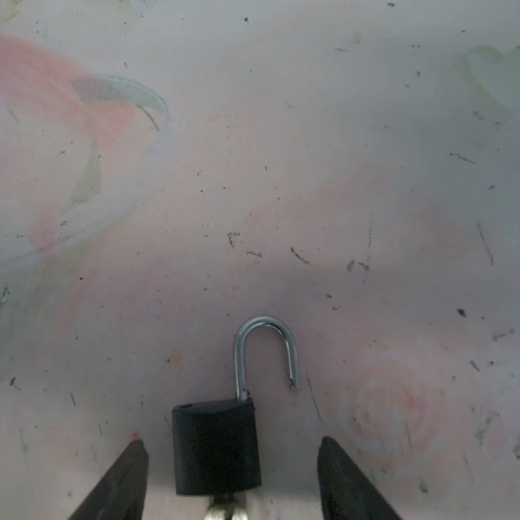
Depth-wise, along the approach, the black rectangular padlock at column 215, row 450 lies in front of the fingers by 9 mm.
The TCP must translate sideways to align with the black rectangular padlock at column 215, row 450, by 4 mm to the left.
